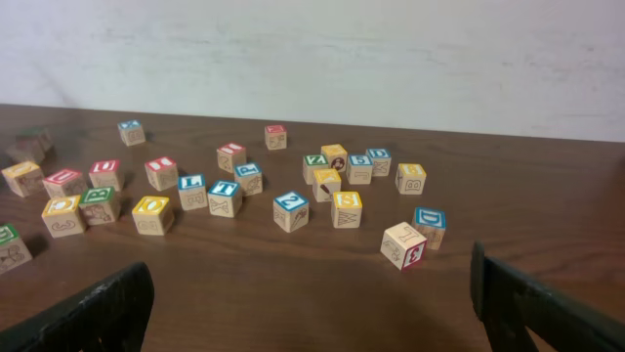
To grab the yellow-faced cube at (411, 172), do I steer left or right? Right
To grab the wooden cube at (404, 242), do I steer left or right? Right
The yellow-faced cube at (411, 172): how far in front of the fingers, along the direction the hand points? Use mm. Don't use digits. Three hundred one millimetres
